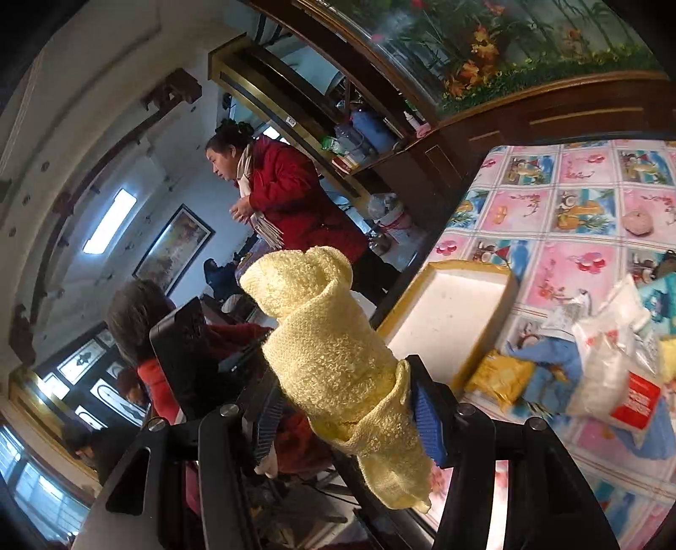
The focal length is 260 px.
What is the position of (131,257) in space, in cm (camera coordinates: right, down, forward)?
(-400.0, -62.7, 363.8)

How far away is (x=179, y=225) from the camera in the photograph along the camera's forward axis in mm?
3998

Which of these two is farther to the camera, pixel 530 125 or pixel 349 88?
pixel 349 88

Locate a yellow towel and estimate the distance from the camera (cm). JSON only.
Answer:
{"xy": [334, 360], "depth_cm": 9.9}

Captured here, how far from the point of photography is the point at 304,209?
37.32 inches

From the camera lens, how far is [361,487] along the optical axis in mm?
277

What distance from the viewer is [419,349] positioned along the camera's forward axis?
1.290ft

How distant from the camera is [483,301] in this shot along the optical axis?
356mm

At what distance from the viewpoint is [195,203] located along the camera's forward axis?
4.024 metres

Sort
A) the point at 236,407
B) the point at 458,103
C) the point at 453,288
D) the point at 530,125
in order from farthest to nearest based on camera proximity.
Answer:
the point at 458,103, the point at 530,125, the point at 453,288, the point at 236,407

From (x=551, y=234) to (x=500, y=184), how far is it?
211 millimetres

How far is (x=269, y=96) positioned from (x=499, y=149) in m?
1.975

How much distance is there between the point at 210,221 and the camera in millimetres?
4231

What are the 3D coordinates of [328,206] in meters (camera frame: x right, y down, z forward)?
(-0.067, -0.341, 1.012)

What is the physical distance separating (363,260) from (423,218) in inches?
38.44

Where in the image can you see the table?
[592,202]

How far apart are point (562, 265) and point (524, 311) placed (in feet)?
0.310

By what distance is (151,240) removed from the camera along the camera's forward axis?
3.794 metres

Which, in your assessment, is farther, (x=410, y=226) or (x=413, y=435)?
(x=410, y=226)
